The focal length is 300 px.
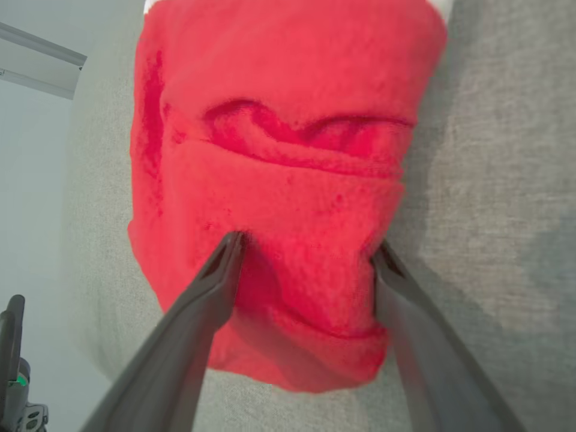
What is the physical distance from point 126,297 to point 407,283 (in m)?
0.27

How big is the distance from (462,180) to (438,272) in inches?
1.18

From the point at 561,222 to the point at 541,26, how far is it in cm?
5.7

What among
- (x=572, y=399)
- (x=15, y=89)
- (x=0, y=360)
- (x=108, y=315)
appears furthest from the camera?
(x=15, y=89)

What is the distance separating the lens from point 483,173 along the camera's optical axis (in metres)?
0.09

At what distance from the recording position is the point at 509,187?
0.273 feet

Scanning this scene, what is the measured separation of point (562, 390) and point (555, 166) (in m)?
0.06

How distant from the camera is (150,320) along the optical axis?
234 mm

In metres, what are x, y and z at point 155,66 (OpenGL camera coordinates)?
(-0.068, 0.077, -0.150)

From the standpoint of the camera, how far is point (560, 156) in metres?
0.08

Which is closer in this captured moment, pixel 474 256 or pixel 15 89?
pixel 474 256

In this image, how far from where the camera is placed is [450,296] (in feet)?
0.30

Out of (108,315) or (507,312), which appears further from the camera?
(108,315)

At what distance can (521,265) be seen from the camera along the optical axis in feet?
0.27

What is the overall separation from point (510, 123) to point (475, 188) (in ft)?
0.07

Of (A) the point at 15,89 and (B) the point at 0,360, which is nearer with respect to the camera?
(B) the point at 0,360

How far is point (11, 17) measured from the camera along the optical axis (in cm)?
73.3

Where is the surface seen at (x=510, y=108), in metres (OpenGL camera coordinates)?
(0.066, 0.032, -0.084)

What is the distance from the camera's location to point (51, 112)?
84.5 centimetres

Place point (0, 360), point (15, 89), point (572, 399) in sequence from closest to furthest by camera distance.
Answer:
point (572, 399) → point (0, 360) → point (15, 89)

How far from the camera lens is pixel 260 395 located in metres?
0.14

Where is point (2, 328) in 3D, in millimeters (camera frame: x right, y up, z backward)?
(-219, -86, -219)

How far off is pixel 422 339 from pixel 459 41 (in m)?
0.09
